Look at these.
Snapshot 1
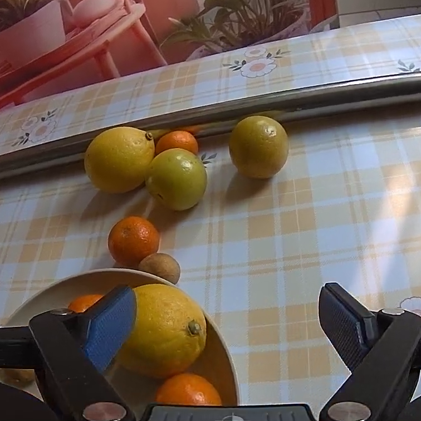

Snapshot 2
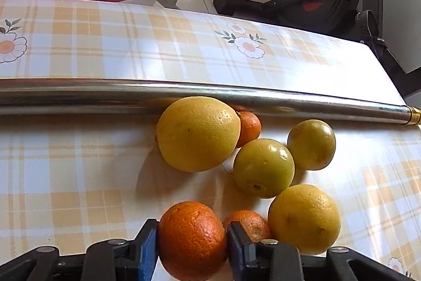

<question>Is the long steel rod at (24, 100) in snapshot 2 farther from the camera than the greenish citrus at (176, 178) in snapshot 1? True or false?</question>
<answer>False</answer>
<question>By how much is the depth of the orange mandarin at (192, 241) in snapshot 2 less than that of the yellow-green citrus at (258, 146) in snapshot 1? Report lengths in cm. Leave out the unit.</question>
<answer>17.4</answer>
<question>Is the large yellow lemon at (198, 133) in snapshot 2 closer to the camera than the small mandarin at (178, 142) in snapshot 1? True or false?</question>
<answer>True</answer>
